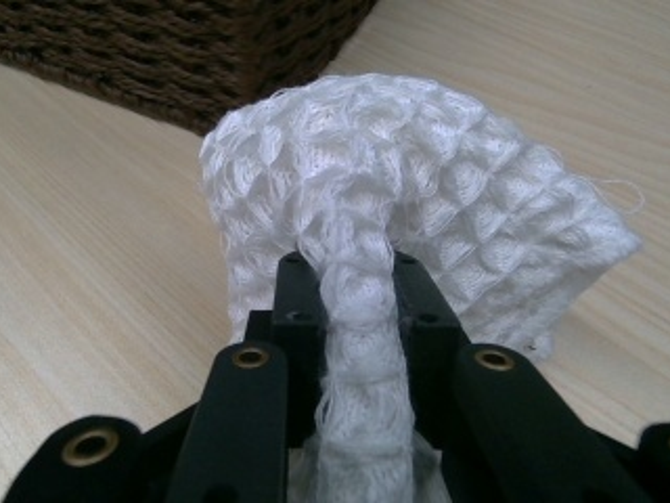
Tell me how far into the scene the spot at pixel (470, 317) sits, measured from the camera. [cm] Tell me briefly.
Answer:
Looks like 12.5 centimeters.
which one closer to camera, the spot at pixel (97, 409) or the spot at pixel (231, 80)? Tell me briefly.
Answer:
Looks like the spot at pixel (97, 409).
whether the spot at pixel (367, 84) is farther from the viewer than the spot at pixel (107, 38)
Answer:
no
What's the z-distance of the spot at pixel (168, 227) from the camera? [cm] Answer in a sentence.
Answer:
Its depth is about 18.3 centimeters.
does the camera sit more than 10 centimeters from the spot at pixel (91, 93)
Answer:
yes
